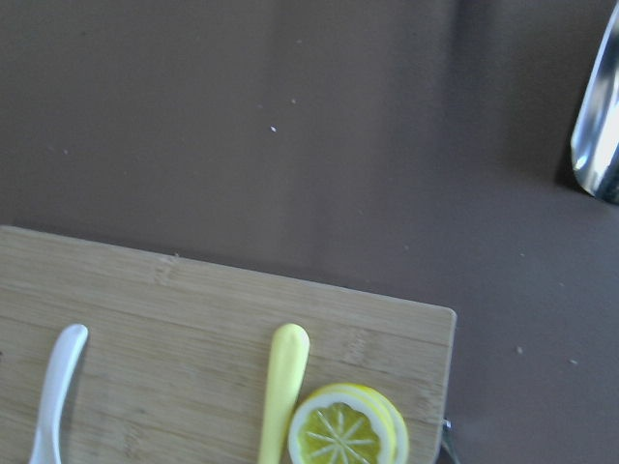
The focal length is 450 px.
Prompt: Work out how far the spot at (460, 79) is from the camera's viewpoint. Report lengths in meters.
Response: 0.285 meters

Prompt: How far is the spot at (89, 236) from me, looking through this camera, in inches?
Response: 13.1 inches

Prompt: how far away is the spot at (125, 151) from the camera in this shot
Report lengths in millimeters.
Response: 334 millimeters

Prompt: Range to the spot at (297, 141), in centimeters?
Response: 30.5 centimeters

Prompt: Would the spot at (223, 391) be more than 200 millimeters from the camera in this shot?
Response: Yes

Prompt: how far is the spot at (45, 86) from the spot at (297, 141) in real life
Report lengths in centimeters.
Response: 21.5 centimeters

